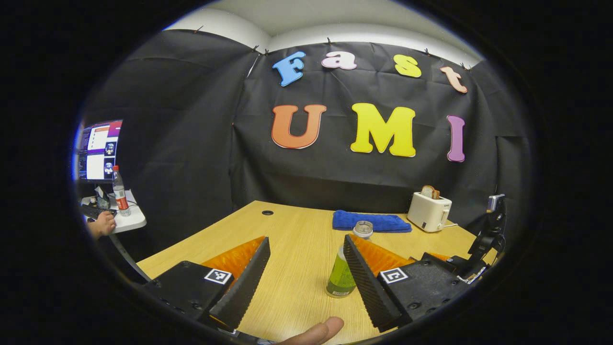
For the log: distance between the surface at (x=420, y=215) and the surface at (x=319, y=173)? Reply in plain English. Roughly 0.507 m in a straight line.
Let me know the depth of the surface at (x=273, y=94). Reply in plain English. The surface at (x=273, y=94) sits about 0.769 m away.
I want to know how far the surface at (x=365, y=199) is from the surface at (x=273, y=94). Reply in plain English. Looks like 0.822 m.
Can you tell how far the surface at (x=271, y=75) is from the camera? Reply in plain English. Its depth is about 0.766 m.
